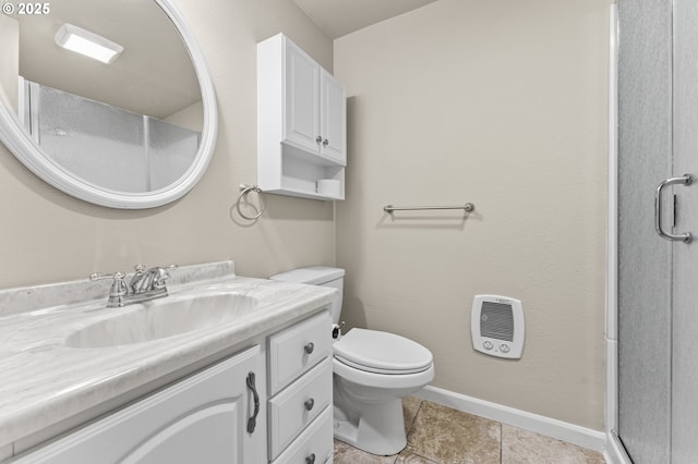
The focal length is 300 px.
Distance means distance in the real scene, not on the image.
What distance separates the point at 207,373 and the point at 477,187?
1.47m

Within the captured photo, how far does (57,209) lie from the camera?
80 cm

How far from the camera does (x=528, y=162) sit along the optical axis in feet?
4.77

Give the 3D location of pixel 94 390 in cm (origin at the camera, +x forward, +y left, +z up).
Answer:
(40, 35, -22)

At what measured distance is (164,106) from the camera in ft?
3.45

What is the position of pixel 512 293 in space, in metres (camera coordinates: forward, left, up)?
(1.49, -0.82, -0.31)

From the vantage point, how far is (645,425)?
3.34ft

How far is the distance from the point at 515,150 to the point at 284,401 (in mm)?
1489

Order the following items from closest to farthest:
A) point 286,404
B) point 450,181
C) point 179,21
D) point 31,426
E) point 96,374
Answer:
point 31,426
point 96,374
point 286,404
point 179,21
point 450,181

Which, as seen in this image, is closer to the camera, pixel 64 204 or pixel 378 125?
pixel 64 204

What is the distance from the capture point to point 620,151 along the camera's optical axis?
1237 mm

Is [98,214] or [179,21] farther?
[179,21]

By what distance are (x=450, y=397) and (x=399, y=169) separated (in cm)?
132

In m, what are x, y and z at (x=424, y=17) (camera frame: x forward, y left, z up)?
(1.69, -0.43, 1.22)

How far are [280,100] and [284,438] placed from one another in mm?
1272

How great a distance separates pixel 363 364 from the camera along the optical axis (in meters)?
1.22

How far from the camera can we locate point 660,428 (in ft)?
2.99

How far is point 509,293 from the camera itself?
1498 millimetres

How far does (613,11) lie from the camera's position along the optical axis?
4.19ft

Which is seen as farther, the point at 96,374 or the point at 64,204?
the point at 64,204

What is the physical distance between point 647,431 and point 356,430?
1083 millimetres

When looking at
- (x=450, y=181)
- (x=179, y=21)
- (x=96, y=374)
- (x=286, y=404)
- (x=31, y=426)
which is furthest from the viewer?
(x=450, y=181)

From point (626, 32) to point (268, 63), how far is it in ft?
4.87
